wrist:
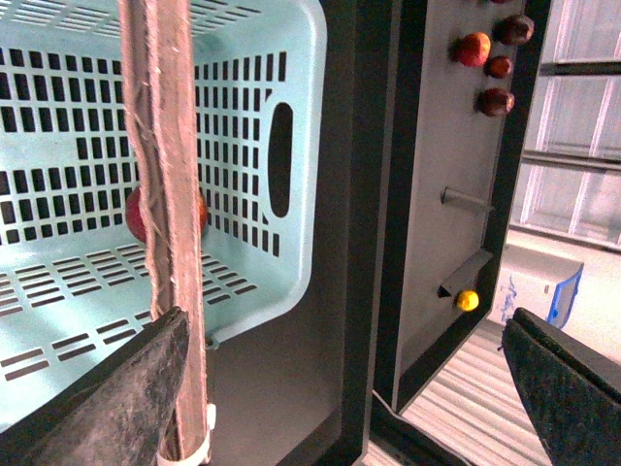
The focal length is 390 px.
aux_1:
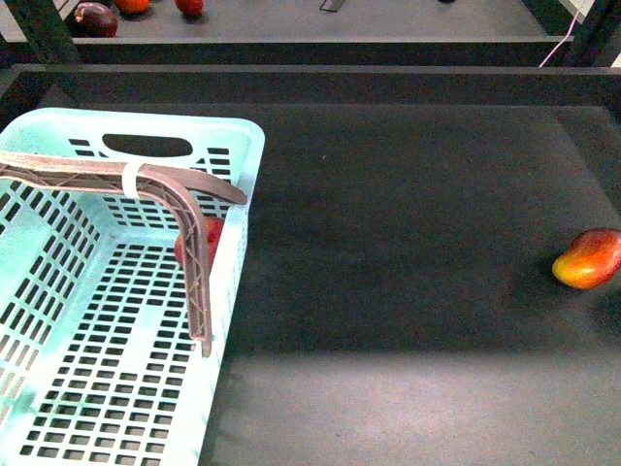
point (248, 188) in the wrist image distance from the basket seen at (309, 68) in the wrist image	13.5 cm
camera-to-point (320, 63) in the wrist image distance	34.0 cm
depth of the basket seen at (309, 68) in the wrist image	33.3 cm
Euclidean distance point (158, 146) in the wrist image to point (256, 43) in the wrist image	26.7 cm
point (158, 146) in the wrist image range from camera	13.6 cm
